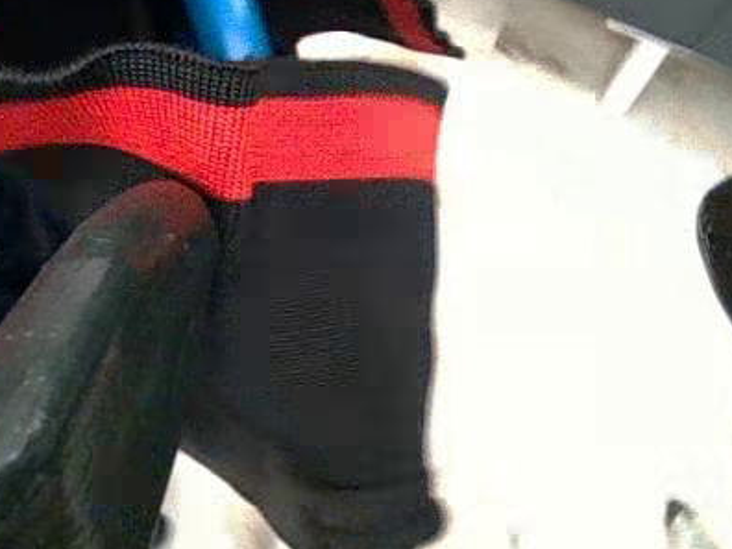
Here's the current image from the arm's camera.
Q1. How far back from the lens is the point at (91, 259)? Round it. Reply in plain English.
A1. In camera coordinates, the point at (91, 259) has a depth of 7 centimetres.

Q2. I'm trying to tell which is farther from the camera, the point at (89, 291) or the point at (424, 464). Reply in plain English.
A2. Measured from the camera, the farther of the point at (89, 291) and the point at (424, 464) is the point at (424, 464).

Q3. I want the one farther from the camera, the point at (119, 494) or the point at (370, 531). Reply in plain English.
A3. In this photo, of the point at (119, 494) and the point at (370, 531), the more distant one is the point at (370, 531).

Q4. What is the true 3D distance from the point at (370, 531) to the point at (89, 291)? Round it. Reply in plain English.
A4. The actual distance between the point at (370, 531) and the point at (89, 291) is close to 7 centimetres.

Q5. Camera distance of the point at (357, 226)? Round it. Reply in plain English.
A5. The z-distance from the camera to the point at (357, 226) is 11 centimetres.

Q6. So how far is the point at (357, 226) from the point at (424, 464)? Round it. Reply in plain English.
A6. Straight-line distance, the point at (357, 226) to the point at (424, 464): 4 centimetres.

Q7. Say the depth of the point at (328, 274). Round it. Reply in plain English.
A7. From the viewpoint of this photo, the point at (328, 274) is 11 centimetres away.

